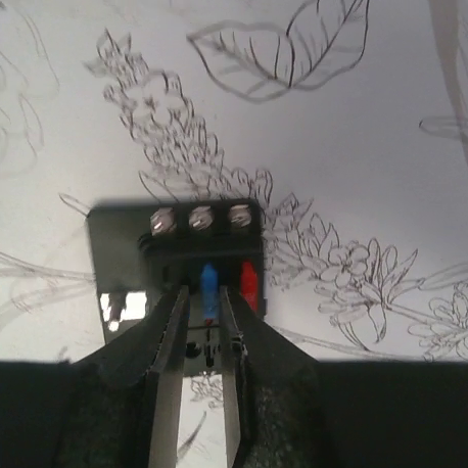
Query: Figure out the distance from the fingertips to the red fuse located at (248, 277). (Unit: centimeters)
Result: Approximately 2.3 centimeters
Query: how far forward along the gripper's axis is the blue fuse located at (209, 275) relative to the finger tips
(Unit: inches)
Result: Approximately 0.4 inches
